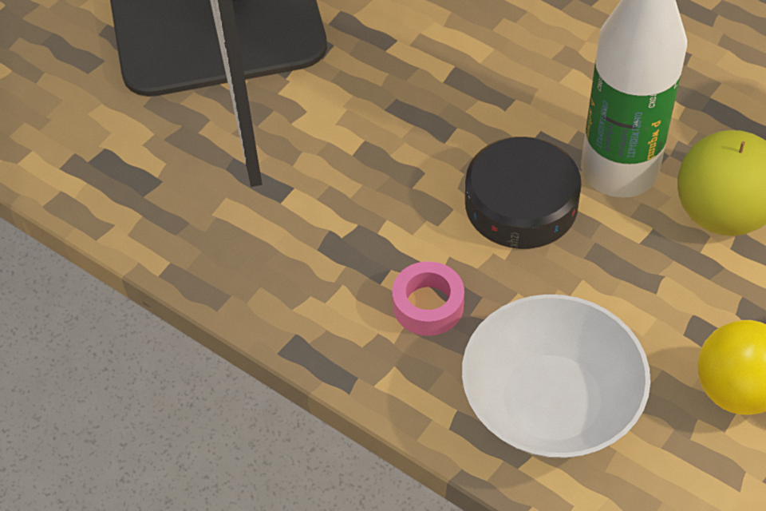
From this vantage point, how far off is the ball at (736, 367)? 88.6 cm
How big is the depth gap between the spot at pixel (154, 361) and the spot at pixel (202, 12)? 90.5 cm
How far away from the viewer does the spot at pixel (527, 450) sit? 87.7 cm
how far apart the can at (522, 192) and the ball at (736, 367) 20.7 cm
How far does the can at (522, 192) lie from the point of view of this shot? 99.9 cm
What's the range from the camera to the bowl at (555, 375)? 94.6 cm
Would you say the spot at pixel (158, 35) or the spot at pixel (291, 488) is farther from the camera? the spot at pixel (291, 488)
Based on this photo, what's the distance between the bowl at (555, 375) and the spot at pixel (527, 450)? 8.5 cm
